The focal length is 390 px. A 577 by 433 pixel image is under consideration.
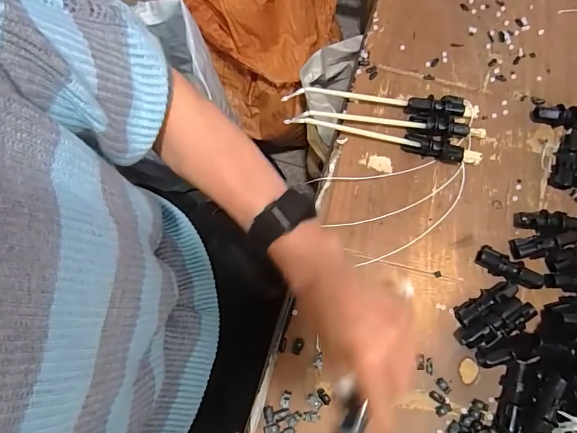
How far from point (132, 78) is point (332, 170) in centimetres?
23.0

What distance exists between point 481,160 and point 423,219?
99 mm

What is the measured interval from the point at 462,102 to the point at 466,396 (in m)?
0.316

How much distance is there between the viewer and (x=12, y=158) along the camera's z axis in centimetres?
19.8

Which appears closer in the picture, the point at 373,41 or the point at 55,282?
the point at 55,282

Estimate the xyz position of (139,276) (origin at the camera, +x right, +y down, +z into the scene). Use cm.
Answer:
(-9.4, 3.9, 25.8)

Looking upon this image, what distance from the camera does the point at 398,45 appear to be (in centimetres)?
47.5

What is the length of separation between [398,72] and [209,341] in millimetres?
370

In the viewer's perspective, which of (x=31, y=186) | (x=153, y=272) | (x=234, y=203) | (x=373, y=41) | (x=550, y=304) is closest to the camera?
(x=31, y=186)

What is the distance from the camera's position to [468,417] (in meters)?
0.366

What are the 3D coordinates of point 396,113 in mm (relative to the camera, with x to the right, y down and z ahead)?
(129, -122, 454)

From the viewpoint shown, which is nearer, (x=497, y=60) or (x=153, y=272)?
(x=153, y=272)

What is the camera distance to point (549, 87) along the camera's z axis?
0.449m

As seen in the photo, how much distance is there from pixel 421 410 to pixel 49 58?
0.405m

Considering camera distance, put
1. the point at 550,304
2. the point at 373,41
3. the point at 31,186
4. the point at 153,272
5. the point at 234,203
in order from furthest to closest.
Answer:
the point at 373,41
the point at 550,304
the point at 234,203
the point at 153,272
the point at 31,186

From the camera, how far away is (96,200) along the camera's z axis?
0.773 ft

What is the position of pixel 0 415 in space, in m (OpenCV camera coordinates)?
(-0.126, 0.088, 0.183)

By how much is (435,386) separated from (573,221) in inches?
8.96

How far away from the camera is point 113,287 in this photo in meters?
0.232

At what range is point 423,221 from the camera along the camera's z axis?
418 millimetres

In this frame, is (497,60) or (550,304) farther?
(497,60)

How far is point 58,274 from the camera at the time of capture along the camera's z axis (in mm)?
203

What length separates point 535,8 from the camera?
1.560 feet
